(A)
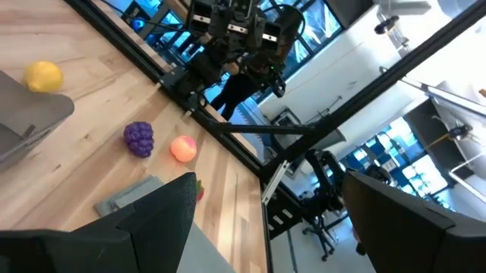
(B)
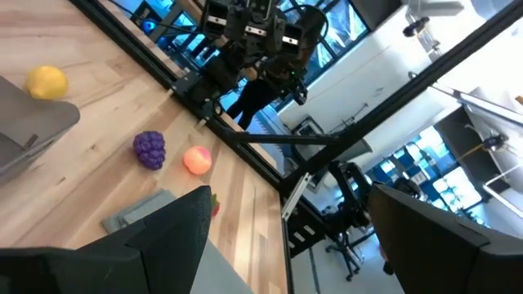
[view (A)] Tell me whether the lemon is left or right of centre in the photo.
Left
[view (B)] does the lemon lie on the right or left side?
Left
